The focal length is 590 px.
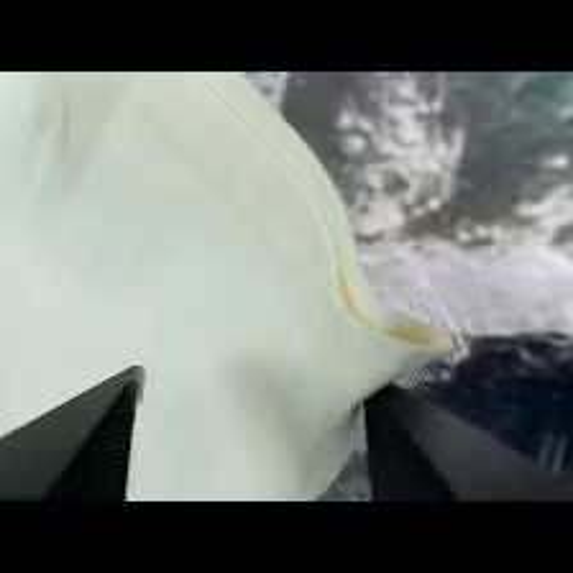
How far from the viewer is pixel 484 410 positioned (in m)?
0.17

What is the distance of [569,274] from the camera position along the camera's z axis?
14.8 centimetres

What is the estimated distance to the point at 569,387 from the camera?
159 mm
